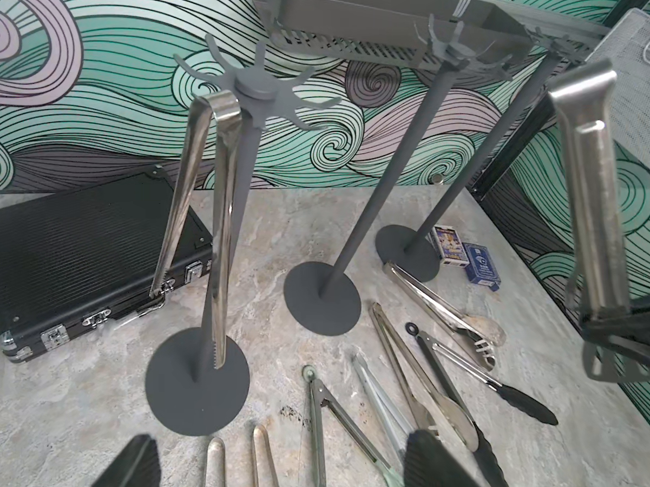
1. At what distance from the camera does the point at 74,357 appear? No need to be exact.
Around 45 cm.
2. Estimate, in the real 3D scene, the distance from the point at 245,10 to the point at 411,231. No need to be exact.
Around 53 cm.
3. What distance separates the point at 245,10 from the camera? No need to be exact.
Around 53 cm.
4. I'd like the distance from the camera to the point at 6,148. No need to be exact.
Around 53 cm.
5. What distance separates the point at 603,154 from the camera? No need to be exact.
Around 22 cm.
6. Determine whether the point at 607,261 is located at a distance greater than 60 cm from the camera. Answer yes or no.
No.
